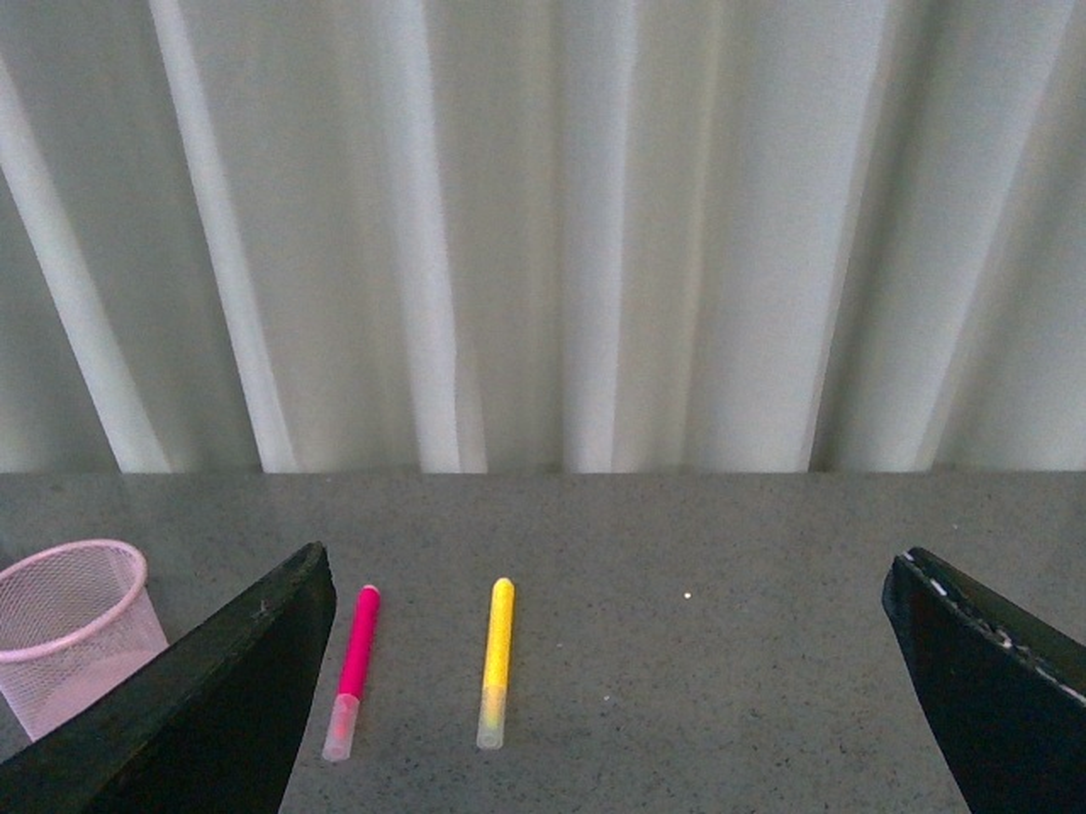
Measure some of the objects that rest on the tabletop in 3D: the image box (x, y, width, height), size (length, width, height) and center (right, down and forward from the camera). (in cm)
1. yellow marker: [477, 578, 37, 172], [11.9, 1.5, 1.8], [-3.0, 16.4, 43.9] cm

